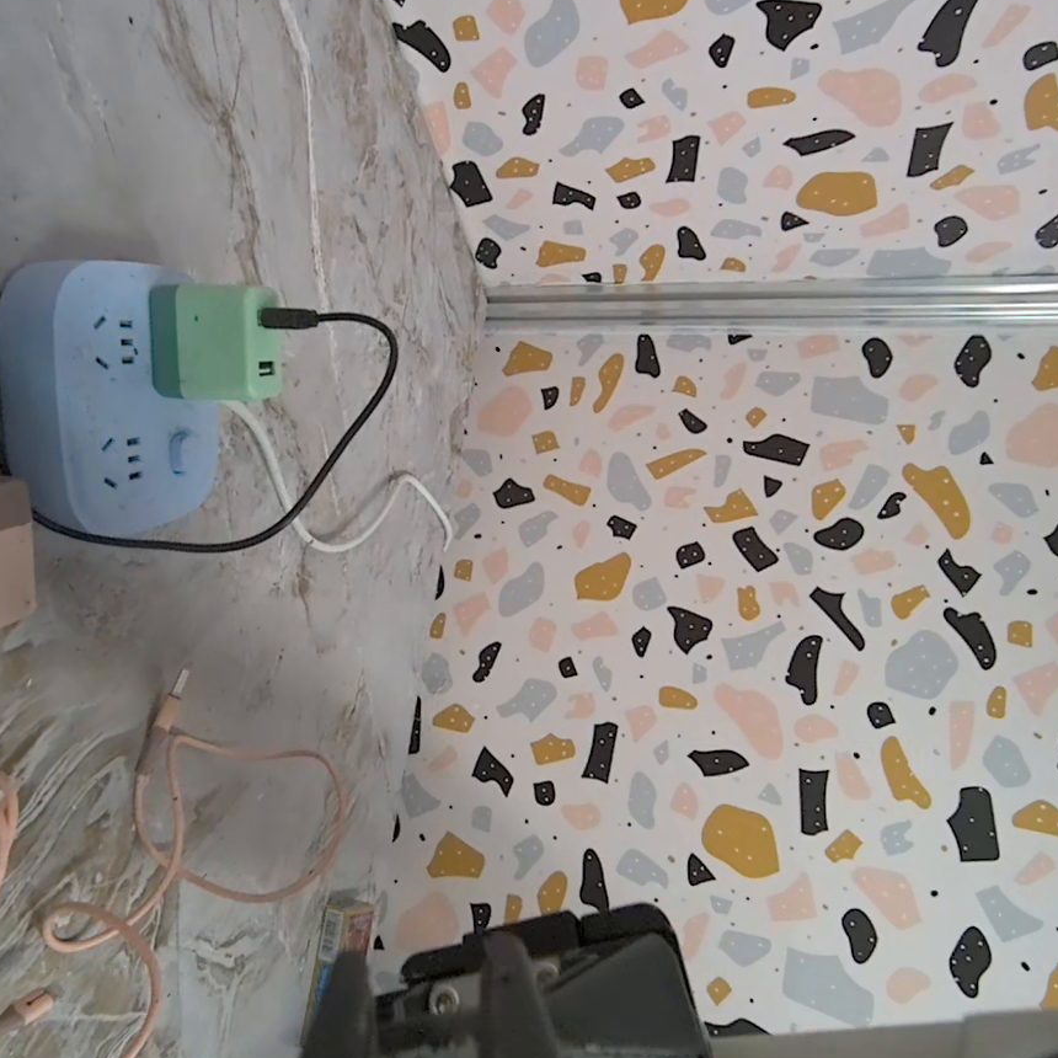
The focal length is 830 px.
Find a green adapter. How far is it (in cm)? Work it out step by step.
Pixel: (214, 347)
Endpoints: (151, 342), (282, 342)
Size in pixels = 282 - 151 = 131 px
Actual size ≈ 5.1 cm
Depth = focal length × actual size / size in pixels = 830 × 5.1 / 131 = 32.3 cm
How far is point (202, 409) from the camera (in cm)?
36.1
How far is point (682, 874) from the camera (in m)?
0.733
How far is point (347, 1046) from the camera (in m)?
0.076
